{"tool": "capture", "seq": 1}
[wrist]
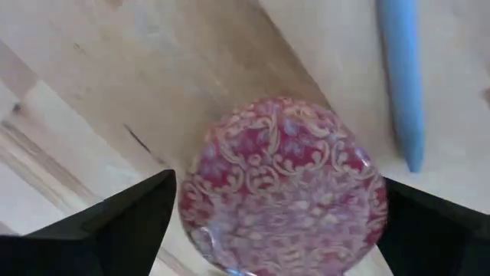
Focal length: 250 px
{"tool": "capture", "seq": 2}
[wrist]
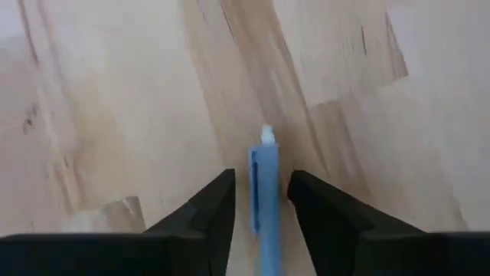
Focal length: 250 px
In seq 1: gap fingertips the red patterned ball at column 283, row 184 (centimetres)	3.5
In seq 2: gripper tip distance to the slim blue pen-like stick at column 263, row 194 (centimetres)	0.7
